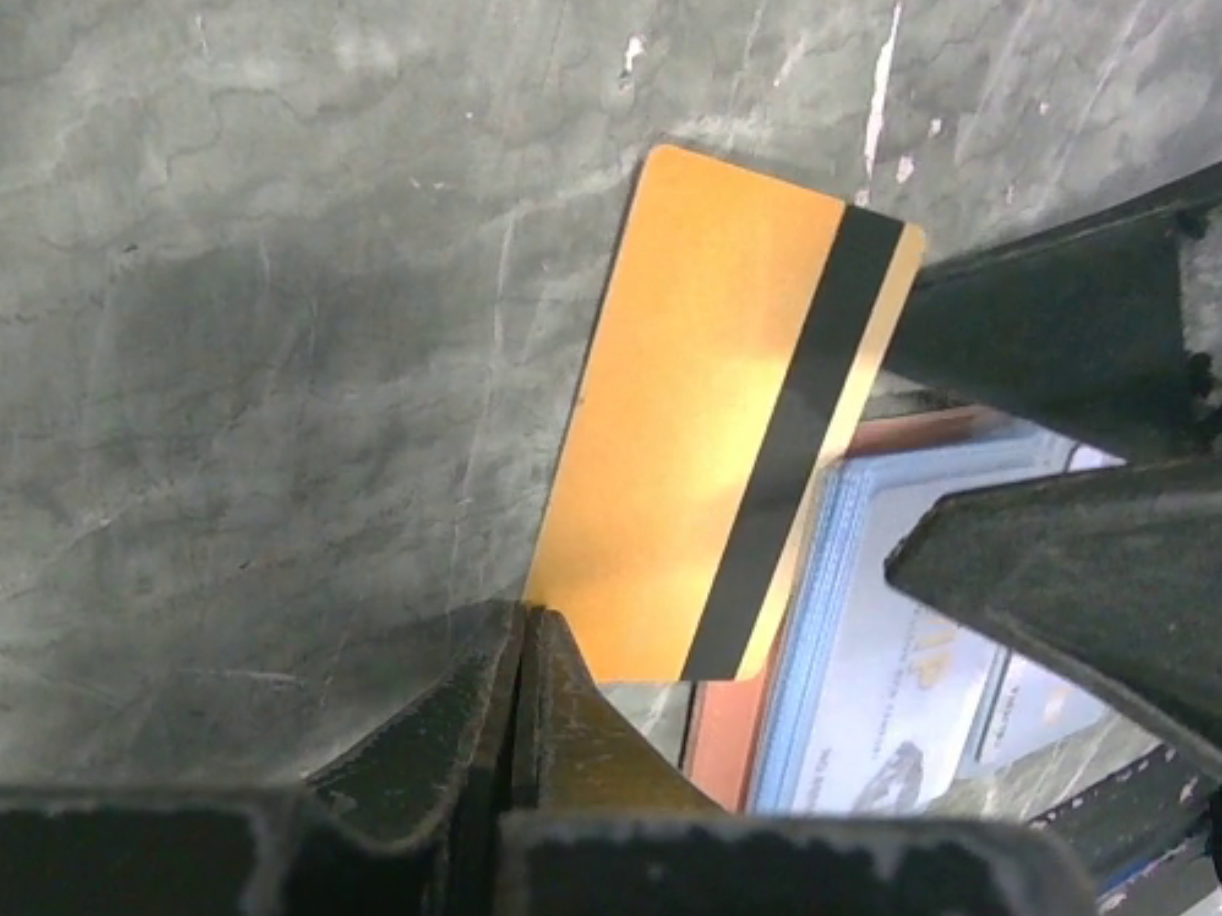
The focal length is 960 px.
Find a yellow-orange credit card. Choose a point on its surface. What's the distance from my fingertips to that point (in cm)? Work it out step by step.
Where the fingertips would meet: pixel (576, 634), depth ≈ 14.9 cm
Yellow-orange credit card: pixel (757, 292), depth ≈ 14.9 cm
Ahead = object depth − fingertip depth = 14.9 − 14.9 = 0.0 cm
Right of the fingertips ≈ 2.8 cm
Down from the fingertips ≈ -5.3 cm
Distance = √(ahead² + right² + down²) = √(0.0² + 2.8² + (-5.3)²) = 6.0 cm
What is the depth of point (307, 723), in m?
0.139
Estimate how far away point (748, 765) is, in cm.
19.4
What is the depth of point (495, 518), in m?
0.143
